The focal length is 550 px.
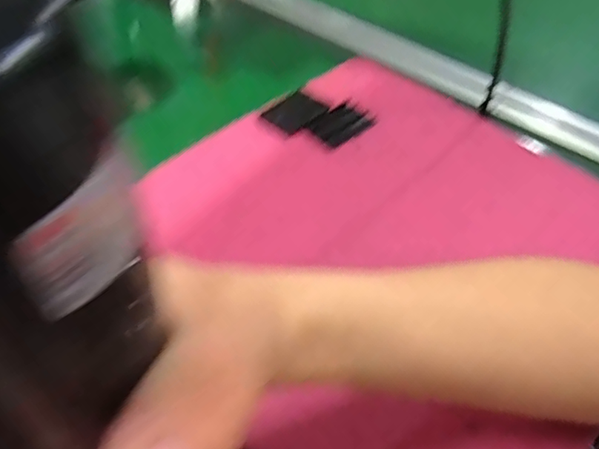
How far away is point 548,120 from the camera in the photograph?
1.532 ft

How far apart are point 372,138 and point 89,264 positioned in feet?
1.261

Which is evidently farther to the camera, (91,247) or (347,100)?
(347,100)

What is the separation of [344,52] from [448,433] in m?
0.380

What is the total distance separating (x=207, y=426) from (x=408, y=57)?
0.491 m

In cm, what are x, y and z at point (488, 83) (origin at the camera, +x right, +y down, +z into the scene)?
(16.4, -12.3, 48.0)

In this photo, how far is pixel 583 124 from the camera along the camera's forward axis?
46.0cm

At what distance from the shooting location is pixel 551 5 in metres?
1.222

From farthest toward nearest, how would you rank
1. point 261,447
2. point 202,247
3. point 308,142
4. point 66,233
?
point 308,142
point 202,247
point 261,447
point 66,233

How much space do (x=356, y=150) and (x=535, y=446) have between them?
0.242 metres

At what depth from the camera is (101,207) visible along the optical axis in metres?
0.078

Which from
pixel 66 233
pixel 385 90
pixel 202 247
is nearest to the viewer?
pixel 66 233

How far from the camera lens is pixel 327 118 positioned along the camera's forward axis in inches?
17.49

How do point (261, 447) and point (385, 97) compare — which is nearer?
point (261, 447)

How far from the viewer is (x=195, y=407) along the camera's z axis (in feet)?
0.295

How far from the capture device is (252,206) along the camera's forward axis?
0.396 metres

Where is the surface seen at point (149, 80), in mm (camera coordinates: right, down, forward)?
(-134, -128, 491)

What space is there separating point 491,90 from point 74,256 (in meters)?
0.470

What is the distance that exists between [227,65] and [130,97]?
3.77 inches

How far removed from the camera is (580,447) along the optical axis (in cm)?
27.0

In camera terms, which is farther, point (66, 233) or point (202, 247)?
point (202, 247)

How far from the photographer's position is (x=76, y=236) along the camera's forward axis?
7.1 centimetres

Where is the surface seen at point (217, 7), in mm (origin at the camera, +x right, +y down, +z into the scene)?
(-92, -245, 621)
